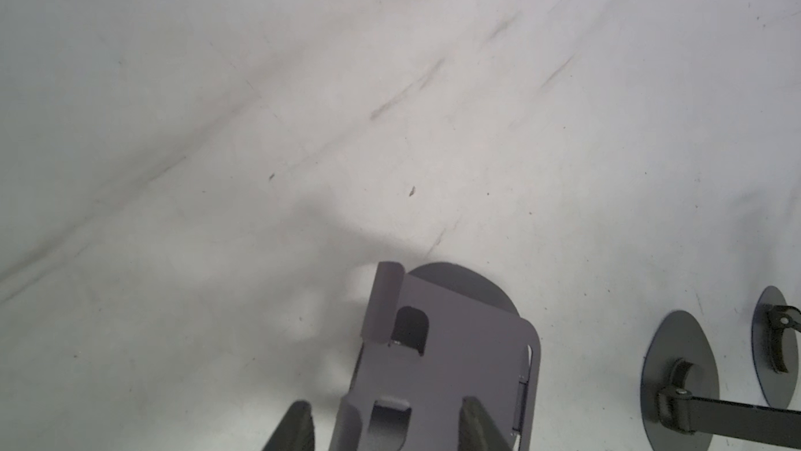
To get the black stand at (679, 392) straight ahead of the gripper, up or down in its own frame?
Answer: Move the gripper down.
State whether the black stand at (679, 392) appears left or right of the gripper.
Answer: Going by the photo, right.
